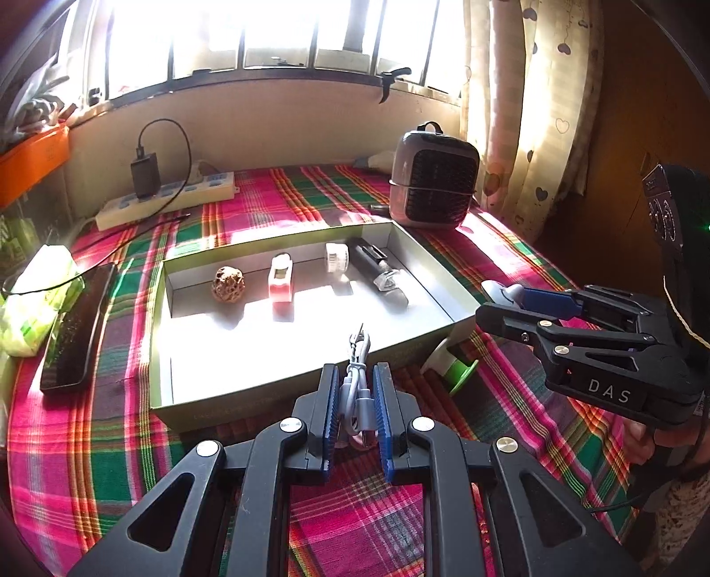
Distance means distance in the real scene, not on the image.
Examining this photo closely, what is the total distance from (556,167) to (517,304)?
2.830 ft

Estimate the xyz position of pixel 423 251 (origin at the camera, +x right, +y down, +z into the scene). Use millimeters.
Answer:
(66, -48, 255)

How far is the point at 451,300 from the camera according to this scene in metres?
0.233

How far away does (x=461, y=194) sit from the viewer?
0.323 m

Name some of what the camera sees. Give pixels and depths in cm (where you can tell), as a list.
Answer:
- shallow box (162, 355): 15.5 cm
- bundled grey cable (355, 391)

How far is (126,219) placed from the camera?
30.5cm

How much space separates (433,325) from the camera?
0.760 ft

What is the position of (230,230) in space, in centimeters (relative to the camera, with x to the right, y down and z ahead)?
(-15.3, -8.9, 30.7)

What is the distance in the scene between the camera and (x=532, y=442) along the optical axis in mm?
155

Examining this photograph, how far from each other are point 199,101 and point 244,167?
0.177 m

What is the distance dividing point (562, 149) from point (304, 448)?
100.4cm

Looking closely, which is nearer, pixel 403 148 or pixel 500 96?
pixel 403 148

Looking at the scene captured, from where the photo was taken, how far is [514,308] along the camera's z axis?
0.455ft

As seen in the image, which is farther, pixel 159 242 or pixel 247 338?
pixel 159 242

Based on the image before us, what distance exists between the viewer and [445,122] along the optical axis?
56.8 centimetres

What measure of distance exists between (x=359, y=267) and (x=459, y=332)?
0.115 meters

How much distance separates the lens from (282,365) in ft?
0.608

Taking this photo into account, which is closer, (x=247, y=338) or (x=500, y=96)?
(x=247, y=338)
